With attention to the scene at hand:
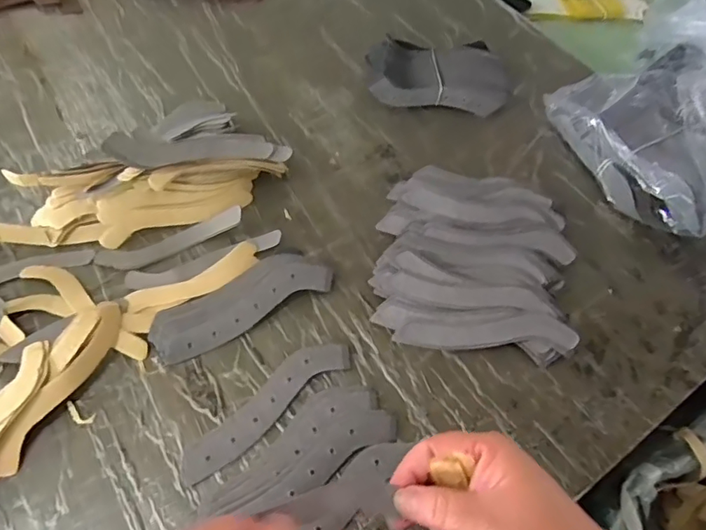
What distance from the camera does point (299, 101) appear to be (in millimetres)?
621

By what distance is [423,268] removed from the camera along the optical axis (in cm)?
47.4

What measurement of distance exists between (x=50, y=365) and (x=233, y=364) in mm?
141

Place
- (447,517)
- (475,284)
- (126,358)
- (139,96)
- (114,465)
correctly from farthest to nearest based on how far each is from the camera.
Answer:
(139,96) → (475,284) → (126,358) → (114,465) → (447,517)

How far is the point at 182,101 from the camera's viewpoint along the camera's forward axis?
61.0 cm

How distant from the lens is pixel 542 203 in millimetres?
519

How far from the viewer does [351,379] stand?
0.431m

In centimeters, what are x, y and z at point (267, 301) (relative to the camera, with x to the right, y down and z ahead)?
(-7.8, 3.3, 45.5)

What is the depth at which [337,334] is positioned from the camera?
1.490 ft

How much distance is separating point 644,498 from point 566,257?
24.3cm

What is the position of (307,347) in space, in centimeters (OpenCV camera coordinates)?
(-4.1, 7.3, 44.3)

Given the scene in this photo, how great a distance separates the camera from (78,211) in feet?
1.595

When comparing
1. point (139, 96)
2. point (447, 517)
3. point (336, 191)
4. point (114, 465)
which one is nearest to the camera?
point (447, 517)

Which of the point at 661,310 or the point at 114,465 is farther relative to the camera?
the point at 661,310

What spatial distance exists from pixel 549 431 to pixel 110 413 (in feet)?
1.176

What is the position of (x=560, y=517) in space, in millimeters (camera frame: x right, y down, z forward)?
(112, 136, 271)

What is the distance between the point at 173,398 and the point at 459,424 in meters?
0.238

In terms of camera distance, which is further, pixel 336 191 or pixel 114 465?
pixel 336 191

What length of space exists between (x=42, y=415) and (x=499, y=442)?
33.9 cm

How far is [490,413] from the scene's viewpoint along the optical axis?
0.419 meters

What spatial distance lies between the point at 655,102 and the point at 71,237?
62.5cm

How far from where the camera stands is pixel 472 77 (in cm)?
61.8

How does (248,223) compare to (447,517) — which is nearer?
(447,517)
